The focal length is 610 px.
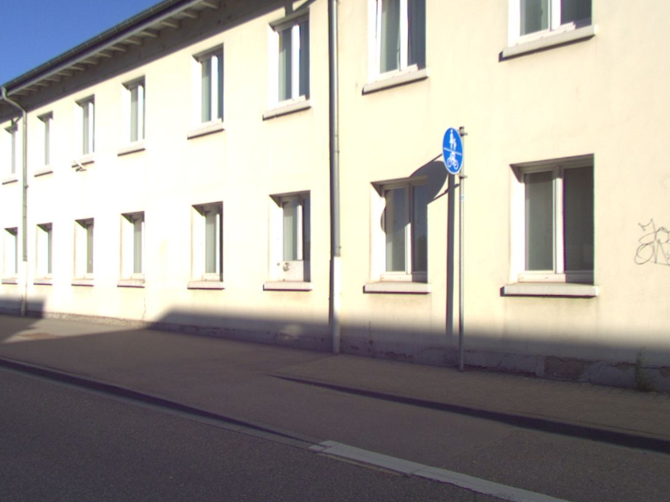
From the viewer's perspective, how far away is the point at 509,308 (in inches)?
326

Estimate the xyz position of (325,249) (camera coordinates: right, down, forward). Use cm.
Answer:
(-17, -2, 1015)

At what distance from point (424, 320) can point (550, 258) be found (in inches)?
72.7

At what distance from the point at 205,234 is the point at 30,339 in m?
4.21

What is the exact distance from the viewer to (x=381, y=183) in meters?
9.74

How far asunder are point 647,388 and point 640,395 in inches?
5.5

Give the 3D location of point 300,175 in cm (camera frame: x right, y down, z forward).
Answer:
(-61, -125, 1053)

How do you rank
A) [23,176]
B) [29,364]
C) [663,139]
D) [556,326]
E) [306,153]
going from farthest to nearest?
1. [23,176]
2. [306,153]
3. [29,364]
4. [556,326]
5. [663,139]

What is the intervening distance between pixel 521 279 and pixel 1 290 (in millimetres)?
15886

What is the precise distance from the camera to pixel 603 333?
758 cm

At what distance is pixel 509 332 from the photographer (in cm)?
827

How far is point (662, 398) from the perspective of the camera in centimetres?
706

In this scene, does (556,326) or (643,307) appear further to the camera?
(556,326)

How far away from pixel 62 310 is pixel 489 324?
11689mm

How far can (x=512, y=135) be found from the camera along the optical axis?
27.2 feet

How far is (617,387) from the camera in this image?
24.3ft

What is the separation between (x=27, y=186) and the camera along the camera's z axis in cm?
1701

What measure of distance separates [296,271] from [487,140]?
4.05 m

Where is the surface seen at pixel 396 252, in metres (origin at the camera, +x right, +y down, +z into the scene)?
(0.95, 0.03, 9.96)

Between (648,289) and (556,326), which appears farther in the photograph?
(556,326)

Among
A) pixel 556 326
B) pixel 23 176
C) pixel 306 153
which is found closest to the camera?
pixel 556 326

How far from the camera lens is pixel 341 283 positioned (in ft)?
32.5
